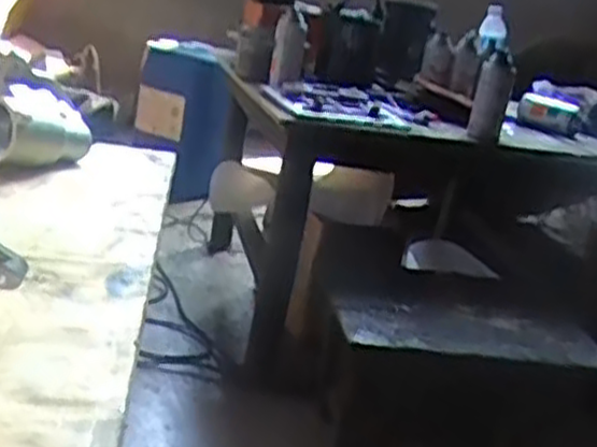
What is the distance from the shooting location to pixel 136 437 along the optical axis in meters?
1.273

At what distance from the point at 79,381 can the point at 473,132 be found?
3.700ft

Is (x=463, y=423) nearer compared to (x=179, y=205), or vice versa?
(x=463, y=423)

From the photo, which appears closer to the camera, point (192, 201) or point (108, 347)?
point (108, 347)

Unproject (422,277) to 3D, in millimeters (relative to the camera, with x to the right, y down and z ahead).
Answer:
(218, 96, 1449)

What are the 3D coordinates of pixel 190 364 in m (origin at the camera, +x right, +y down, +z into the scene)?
(-0.199, 0.262, 1.536)

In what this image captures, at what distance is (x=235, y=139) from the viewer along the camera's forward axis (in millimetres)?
2230

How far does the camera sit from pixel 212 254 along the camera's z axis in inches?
83.29

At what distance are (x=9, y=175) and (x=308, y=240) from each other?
2.741ft

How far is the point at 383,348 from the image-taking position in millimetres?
1134

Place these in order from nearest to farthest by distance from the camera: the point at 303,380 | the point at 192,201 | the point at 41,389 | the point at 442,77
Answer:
the point at 41,389, the point at 303,380, the point at 442,77, the point at 192,201

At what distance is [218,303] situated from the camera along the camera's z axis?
1832 millimetres

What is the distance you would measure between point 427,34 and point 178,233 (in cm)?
86.0

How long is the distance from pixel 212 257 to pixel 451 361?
1043mm

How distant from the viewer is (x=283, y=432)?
1399 mm

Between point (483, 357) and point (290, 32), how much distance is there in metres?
0.828

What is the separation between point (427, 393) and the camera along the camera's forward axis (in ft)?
3.851

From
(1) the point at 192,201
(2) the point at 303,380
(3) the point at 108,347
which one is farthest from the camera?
(1) the point at 192,201

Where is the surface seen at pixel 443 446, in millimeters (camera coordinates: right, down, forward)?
(214, 328, 1210)

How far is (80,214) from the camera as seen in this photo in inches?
29.66

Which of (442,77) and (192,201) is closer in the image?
(442,77)

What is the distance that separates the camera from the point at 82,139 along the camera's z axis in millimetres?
957

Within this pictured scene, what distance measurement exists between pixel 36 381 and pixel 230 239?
164.8 centimetres
